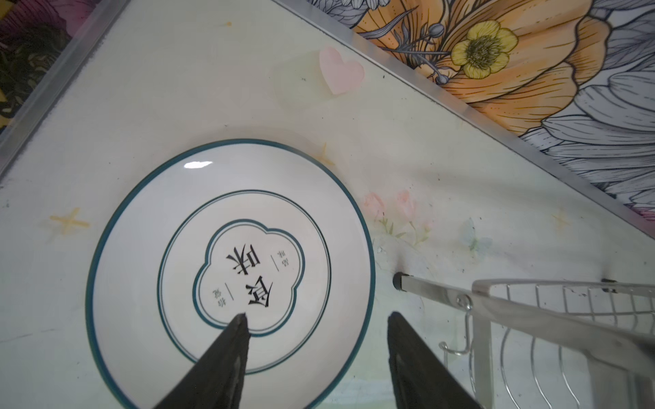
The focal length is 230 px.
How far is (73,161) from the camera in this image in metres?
0.171

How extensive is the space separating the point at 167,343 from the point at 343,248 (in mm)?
147

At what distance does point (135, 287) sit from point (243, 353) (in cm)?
12.5

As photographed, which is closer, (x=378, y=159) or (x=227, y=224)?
(x=227, y=224)

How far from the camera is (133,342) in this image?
15.6 cm

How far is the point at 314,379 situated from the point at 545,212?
1.097 ft

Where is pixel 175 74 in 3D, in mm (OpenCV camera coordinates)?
(-125, -100, 199)

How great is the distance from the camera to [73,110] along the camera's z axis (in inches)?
6.91

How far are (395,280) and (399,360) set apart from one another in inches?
5.87

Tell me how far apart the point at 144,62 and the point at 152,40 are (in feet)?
0.068

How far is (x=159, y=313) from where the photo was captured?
0.166m

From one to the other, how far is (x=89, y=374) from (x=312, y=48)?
31.0cm

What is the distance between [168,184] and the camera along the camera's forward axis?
168 millimetres

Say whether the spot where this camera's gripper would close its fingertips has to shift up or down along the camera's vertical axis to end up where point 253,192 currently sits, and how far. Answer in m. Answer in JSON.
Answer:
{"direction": "up", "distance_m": 0.054}

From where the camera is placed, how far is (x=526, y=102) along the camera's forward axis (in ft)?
0.920

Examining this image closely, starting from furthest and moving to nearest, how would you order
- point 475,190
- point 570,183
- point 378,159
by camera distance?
point 570,183
point 475,190
point 378,159

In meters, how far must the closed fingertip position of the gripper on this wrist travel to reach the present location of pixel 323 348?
0.116

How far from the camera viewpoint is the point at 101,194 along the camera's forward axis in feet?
0.566

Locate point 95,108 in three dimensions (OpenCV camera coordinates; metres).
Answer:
(-0.175, -0.064, 0.179)

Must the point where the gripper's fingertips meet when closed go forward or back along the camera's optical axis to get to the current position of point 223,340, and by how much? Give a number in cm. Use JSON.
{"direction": "back", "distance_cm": 1.7}

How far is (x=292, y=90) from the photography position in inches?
8.91

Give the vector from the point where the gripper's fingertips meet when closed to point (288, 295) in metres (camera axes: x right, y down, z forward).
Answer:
(-0.026, 0.026, 0.099)

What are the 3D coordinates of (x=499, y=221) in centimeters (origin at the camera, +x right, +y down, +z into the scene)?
(21.3, 2.7, 27.1)

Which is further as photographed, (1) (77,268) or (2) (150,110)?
(2) (150,110)

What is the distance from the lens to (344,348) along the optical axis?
18.5cm

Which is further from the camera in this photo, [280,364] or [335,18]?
[335,18]

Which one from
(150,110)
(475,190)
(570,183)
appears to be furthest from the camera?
(570,183)
